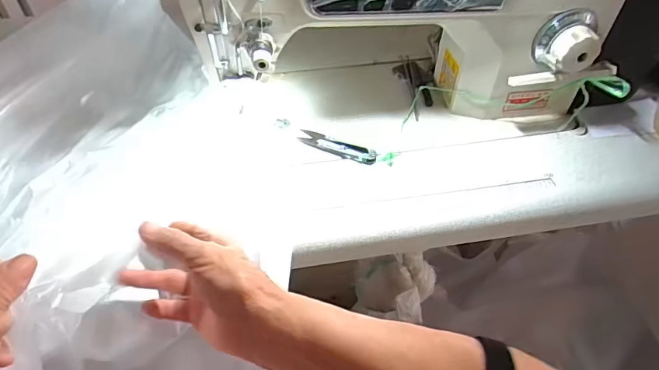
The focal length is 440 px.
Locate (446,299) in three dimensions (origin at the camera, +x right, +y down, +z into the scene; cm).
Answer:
(20.2, 19.8, 75.9)

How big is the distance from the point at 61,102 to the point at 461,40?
442 millimetres

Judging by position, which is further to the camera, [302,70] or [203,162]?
[302,70]

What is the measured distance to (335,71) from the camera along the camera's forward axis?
1.975 feet

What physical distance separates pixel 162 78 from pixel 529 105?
1.476 feet

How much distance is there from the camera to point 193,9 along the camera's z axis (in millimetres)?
383

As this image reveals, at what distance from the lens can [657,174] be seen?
0.45 metres

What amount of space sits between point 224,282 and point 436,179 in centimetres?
25.8

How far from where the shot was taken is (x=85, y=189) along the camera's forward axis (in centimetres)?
40.5

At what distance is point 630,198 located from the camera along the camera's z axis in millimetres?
446

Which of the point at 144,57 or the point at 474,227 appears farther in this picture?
the point at 144,57

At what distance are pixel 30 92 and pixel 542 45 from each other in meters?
0.54

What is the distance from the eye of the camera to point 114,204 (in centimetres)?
41.0

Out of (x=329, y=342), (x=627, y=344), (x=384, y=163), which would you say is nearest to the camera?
(x=329, y=342)

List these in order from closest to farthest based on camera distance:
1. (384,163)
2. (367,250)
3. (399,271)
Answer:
(367,250) < (384,163) < (399,271)

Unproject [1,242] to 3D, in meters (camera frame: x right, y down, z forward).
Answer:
(-0.260, 0.045, 0.348)

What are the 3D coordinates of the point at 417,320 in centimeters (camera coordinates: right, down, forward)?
(11.3, 17.4, 56.1)

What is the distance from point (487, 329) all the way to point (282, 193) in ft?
1.32

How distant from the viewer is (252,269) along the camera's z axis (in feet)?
0.99

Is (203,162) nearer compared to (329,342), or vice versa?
(329,342)

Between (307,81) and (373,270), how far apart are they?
275 millimetres

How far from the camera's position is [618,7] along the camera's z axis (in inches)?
16.87

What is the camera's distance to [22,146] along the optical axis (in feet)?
1.45
